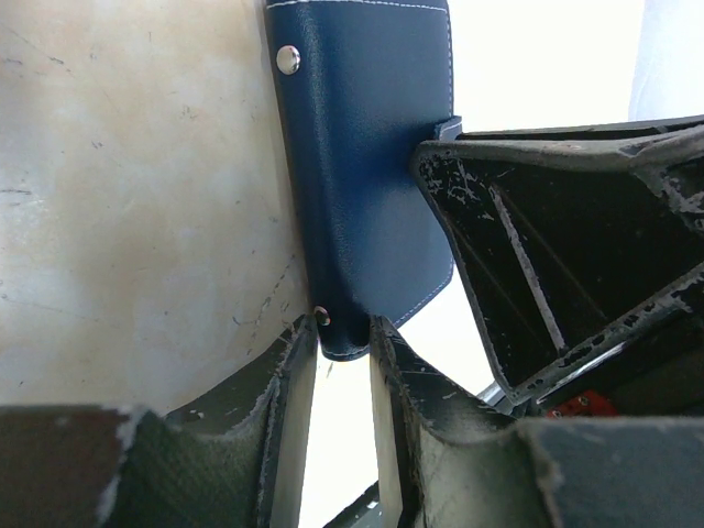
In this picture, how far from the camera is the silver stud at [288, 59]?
5 inches
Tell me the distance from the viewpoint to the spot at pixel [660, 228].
4 inches
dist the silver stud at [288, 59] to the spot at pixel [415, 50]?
2 inches
